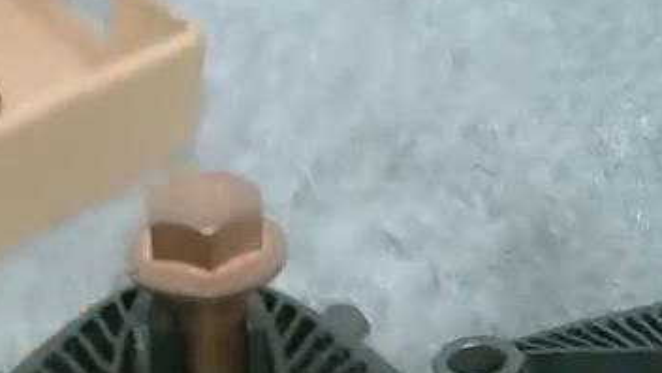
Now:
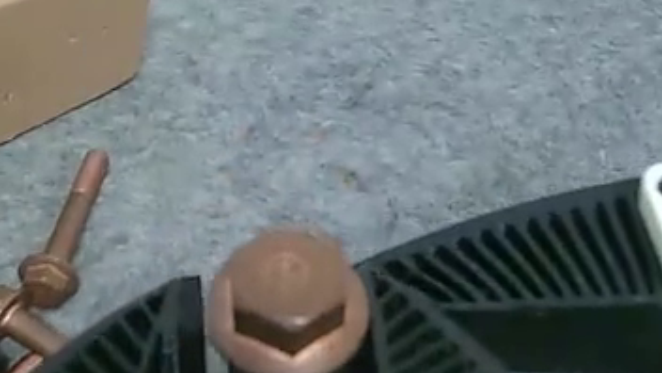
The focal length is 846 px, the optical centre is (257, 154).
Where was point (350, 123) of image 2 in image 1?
[391, 186]
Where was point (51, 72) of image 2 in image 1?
[114, 153]
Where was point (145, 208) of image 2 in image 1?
hidden
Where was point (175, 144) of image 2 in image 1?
hidden
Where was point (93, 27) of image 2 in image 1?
[151, 111]
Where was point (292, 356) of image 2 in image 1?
moved
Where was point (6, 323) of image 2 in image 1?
out of view
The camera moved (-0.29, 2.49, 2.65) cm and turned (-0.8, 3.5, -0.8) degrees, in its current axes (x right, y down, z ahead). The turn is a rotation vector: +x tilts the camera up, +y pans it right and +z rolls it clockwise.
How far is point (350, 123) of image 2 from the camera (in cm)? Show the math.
Match in image 1: (391, 186)
Lens distortion: small
With the camera's turn undone = (391, 186) rotated by (0.8, -3.5, 0.8) degrees = (338, 175)
Disparity in y = 175 - 123 = 52 px
Pixels from centre = 175 - 154 = 21 px
Depth = (focal length * move down - pixels from centre * move ahead) / disparity = (846 * 2.49 - 21 * 2.65) / 52 = (2106.54 - 55.65) / 52 = 2050.89 / 52 = 39.4 cm
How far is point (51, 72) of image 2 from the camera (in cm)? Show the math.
Match in image 1: (114, 153)
Lens distortion: small
With the camera's turn undone = (114, 153) rotated by (0.8, -3.5, 0.8) degrees = (60, 139)
Disparity in y = 139 - 72 = 67 px
Pixels from centre = 139 - 154 = -15 px
Depth = (focal length * move down - pixels from centre * move ahead) / disparity = (846 * 2.49 - (-15) * 2.65) / 67 = (2106.54 - (-39.75)) / 67 = 2146.29 / 67 = 32.0 cm
